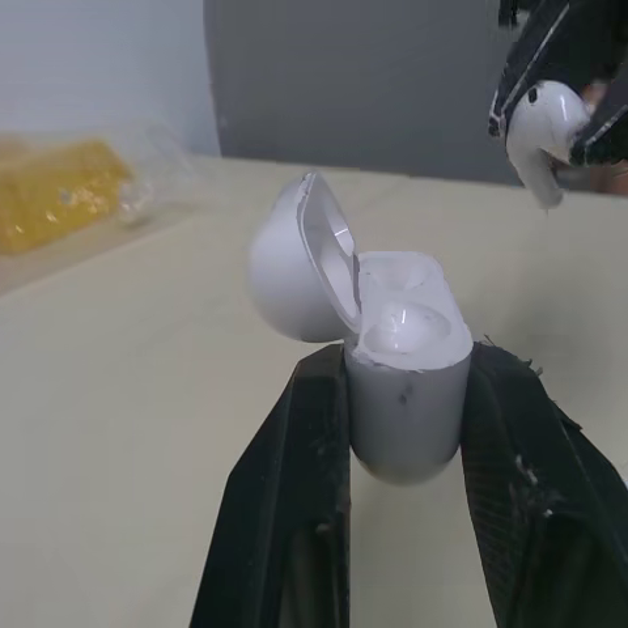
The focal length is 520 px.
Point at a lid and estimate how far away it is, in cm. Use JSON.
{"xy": [302, 258], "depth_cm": 7.8}
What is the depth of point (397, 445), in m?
0.08
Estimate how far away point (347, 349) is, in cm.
8.1
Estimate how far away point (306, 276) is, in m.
0.08
